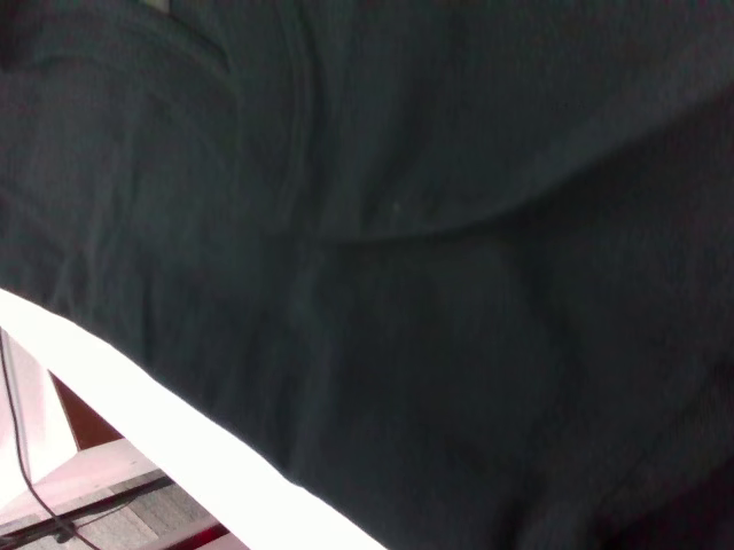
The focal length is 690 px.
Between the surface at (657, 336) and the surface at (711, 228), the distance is 34 millimetres.
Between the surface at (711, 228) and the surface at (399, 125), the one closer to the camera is the surface at (711, 228).
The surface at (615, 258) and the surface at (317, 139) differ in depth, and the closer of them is the surface at (615, 258).
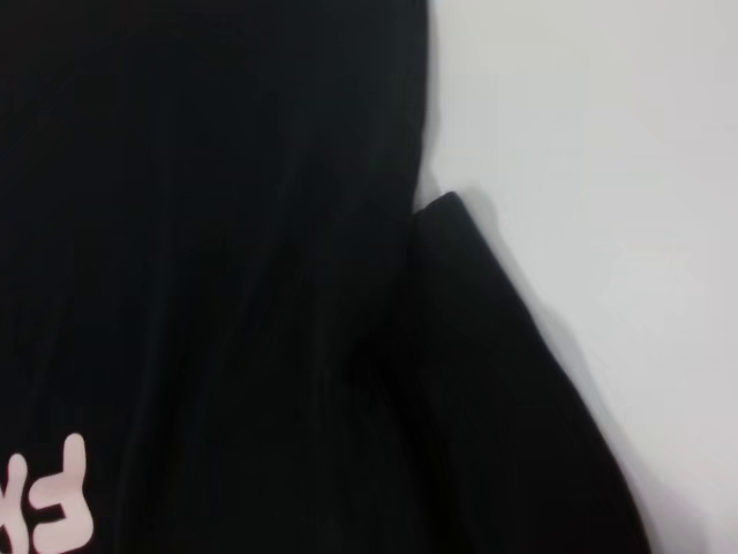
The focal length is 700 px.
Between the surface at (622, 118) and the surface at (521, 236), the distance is 48 millimetres.
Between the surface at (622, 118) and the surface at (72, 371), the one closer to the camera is the surface at (622, 118).
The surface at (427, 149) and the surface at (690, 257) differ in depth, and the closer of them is the surface at (690, 257).
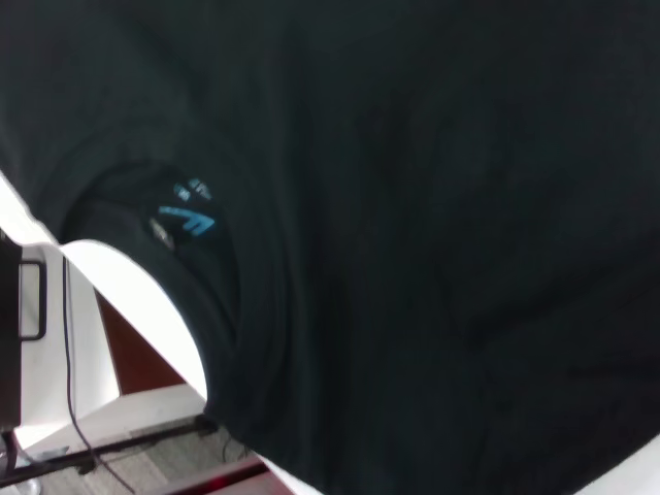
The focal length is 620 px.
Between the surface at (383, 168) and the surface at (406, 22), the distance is 63 millimetres.
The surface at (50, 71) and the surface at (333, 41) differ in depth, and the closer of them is the surface at (333, 41).
